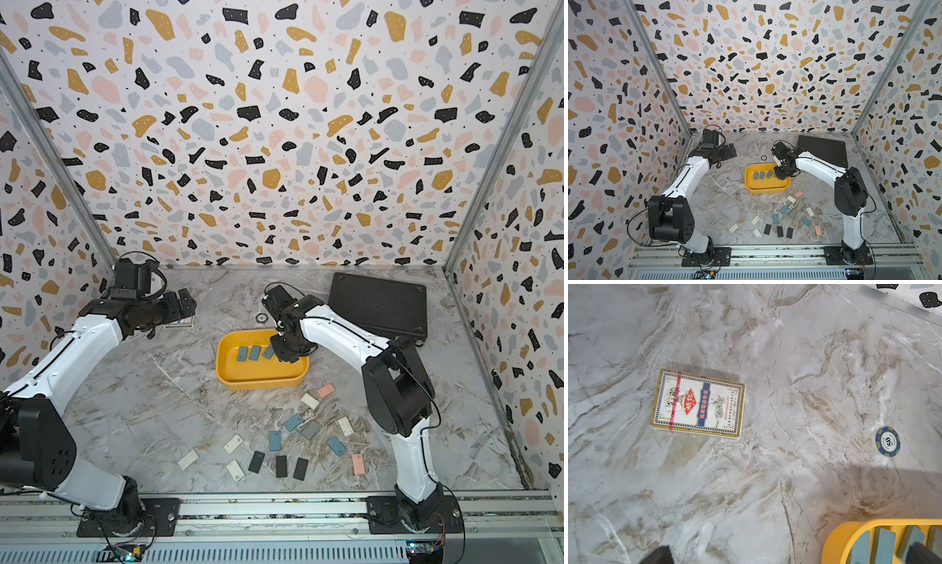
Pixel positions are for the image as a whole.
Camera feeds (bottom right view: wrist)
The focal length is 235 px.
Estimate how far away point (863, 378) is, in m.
0.341
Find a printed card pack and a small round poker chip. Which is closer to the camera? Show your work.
Printed card pack: pixel (698, 404), depth ≈ 24.7 cm
Small round poker chip: pixel (887, 441), depth ≈ 33.0 cm
Compare the depths: 24.7 < 33.0
Closer: printed card pack
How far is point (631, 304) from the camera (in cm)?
26.4
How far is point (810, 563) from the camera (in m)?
0.269
